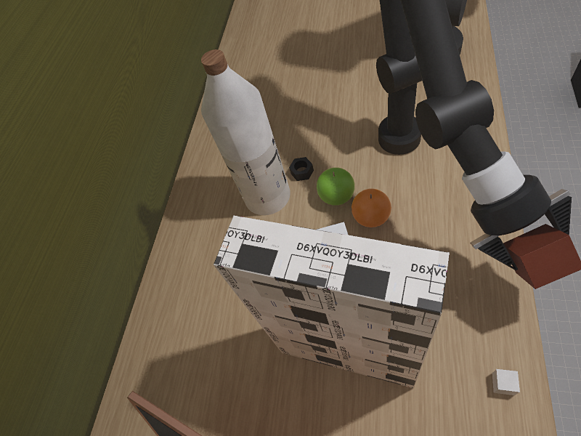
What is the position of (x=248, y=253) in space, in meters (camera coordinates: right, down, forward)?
(-0.037, 0.031, 0.373)

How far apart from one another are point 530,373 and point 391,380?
0.184 metres

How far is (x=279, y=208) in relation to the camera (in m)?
0.770

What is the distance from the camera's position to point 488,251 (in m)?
0.521

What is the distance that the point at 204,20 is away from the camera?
116.9 centimetres

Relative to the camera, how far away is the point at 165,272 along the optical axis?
747 mm

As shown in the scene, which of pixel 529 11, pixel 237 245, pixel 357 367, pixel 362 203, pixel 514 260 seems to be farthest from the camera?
pixel 529 11

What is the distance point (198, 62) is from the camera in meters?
1.140

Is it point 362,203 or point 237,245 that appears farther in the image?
point 362,203

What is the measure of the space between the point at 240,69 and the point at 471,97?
0.656m

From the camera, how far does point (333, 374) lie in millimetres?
608

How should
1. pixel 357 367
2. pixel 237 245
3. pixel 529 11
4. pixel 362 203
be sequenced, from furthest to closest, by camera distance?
pixel 529 11, pixel 362 203, pixel 357 367, pixel 237 245

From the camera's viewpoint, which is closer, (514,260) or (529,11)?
(514,260)

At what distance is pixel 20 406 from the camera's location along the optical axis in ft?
1.977

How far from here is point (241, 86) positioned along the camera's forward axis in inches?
22.27

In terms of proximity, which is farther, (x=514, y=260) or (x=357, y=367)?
(x=357, y=367)

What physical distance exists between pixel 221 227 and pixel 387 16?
438 millimetres

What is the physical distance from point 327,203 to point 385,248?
38.9 centimetres

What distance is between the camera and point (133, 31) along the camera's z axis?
2.785 ft

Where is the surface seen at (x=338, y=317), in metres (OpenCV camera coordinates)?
(0.046, 0.095, 0.401)

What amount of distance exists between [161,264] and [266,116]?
13.10 inches

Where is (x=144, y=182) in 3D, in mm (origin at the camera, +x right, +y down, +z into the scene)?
(-310, -75, 899)

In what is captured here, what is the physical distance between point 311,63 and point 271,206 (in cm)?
40.5
